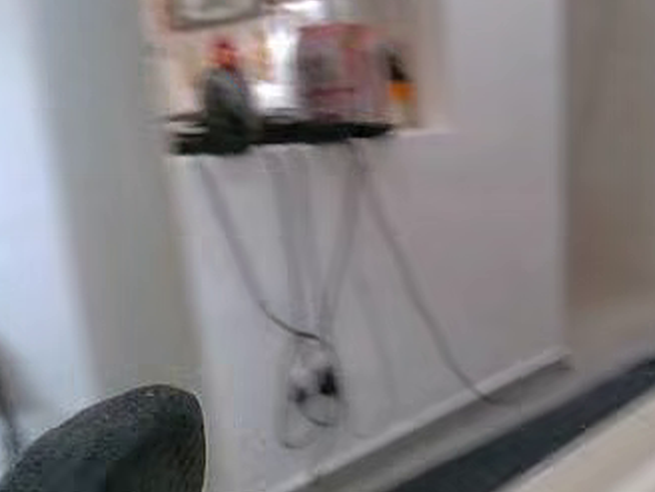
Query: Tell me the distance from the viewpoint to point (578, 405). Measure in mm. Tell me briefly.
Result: Roughly 542 millimetres from the viewpoint.
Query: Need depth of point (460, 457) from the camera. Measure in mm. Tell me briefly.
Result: About 481 millimetres from the camera.
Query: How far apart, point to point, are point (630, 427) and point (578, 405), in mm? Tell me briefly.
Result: approx 104 millimetres
